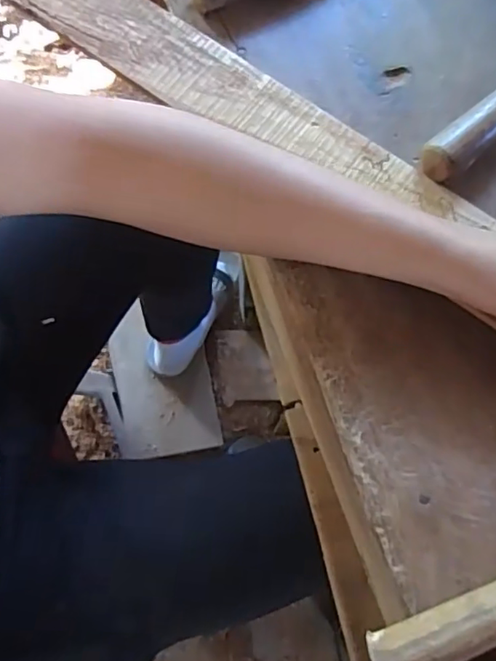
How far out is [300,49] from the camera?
416 millimetres

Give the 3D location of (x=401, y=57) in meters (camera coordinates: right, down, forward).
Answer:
(0.113, -0.202, 0.412)

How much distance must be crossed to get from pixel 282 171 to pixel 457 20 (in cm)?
22.4

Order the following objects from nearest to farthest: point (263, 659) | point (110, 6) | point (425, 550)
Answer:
point (425, 550), point (110, 6), point (263, 659)

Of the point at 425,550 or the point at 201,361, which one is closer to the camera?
the point at 425,550

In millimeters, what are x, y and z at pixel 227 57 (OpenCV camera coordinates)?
(-15, -198, 403)

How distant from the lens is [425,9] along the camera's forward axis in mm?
421

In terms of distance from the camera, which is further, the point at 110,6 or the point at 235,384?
the point at 235,384

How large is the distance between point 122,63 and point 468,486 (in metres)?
0.368

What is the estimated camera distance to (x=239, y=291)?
1123mm

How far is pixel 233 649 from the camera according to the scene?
98.7cm

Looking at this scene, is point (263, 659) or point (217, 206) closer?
point (217, 206)

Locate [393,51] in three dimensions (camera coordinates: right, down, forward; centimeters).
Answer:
(10.7, -20.7, 41.3)

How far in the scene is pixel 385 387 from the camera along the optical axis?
0.350m

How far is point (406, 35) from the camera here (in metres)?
0.414

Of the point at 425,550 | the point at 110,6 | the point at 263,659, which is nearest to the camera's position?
the point at 425,550

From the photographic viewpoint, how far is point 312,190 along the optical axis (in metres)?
0.313

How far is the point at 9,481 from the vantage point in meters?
0.504

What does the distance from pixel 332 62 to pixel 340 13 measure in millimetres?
47

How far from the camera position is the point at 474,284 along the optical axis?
315mm

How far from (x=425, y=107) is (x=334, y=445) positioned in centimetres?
25.9

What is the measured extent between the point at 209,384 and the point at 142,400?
130 mm

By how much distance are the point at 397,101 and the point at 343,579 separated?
1.156 feet
